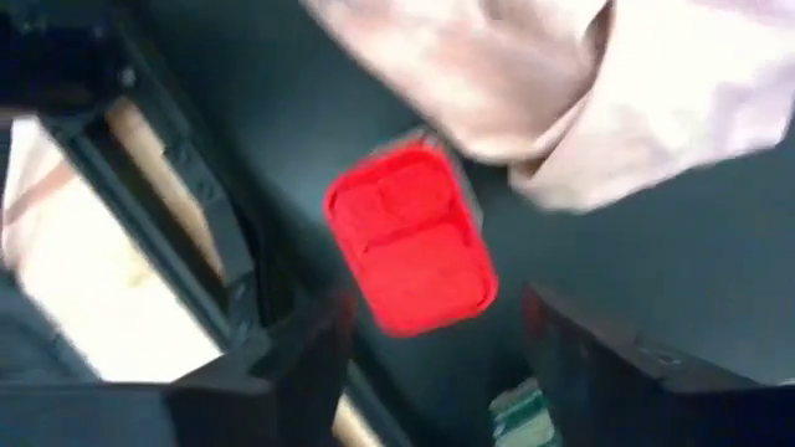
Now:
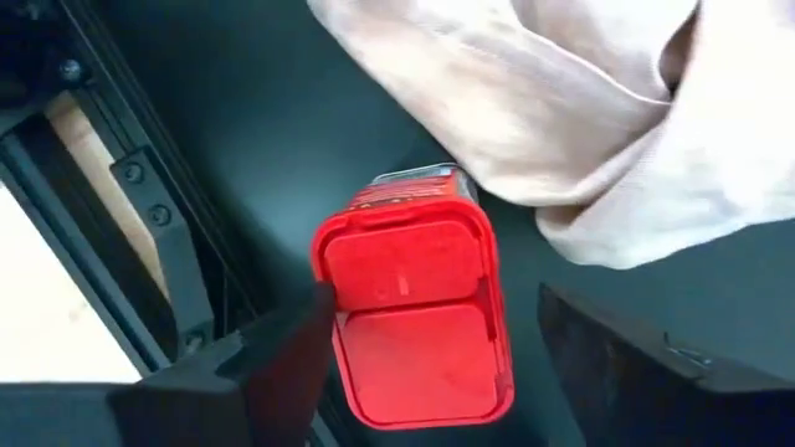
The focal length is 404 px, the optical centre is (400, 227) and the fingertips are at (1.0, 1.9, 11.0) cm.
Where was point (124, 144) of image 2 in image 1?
[172, 134]
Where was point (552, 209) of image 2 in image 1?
[519, 164]
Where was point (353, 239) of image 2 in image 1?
[354, 191]
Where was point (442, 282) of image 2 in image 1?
[423, 208]
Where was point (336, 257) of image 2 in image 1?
[343, 207]
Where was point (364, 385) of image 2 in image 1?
[383, 298]
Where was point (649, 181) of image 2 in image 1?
[592, 133]
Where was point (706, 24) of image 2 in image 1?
[618, 9]
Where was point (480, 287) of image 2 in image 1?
[452, 208]
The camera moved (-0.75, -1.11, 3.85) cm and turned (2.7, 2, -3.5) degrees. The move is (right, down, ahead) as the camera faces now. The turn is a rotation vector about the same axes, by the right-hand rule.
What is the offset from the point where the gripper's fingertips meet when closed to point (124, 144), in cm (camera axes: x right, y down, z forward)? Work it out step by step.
Same point in image 1: (172, 134)
Lens distortion: small
Without the rotation = (172, 134) rotated by (-2.7, -2, 3.5) degrees = (161, 138)
Disparity in x = 161 - 124 = 37 px
Pixels from centre = 161 - 400 = -239 px
Depth = (focal length × move right - pixels from centre × move ahead) / disparity = (404 × (-0.75) - (-239) × 3.85) / 37 = (-303 - (-920.15)) / 37 = 617.15 / 37 = 16.7 cm
Right of the camera ≈ -11.6 cm
Down from the camera ≈ -3.5 cm
From the fingertips = (right, down, depth) - fingertips = (-11.6, -3.5, 16.7) - (1.0, 1.9, 11.0) = (-12.6, -5.4, 5.7) cm
Would the fingertips close on that exact spot? no
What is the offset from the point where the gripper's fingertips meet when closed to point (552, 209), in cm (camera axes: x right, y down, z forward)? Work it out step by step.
Same point in image 1: (519, 164)
Lens distortion: small
Without the rotation = (519, 164) rotated by (-2.7, -2, 3.5) degrees = (506, 191)
Disparity in x = 506 - 552 = -46 px
Pixels from centre = 506 - 400 = 106 px
Depth = (focal length × move right - pixels from centre × move ahead) / disparity = (404 × (-0.75) - 106 × 3.85) / (-46) = (-303 - 408.1) / (-46) = -711.1 / (-46) = 15.5 cm
Right of the camera = (x - centre x) × depth / focal length = (552 - 400) × 15.5 / 404 = 5.8 cm
Down from the camera = (y - centre y) × depth / focal length = (209 - 227) × 15.5 / 404 = -0.7 cm
From the fingertips = (right, down, depth) - fingertips = (5.8, -0.7, 15.5) - (1.0, 1.9, 11.0) = (4.8, -2.6, 4.5) cm
Would the fingertips close on that exact spot? no
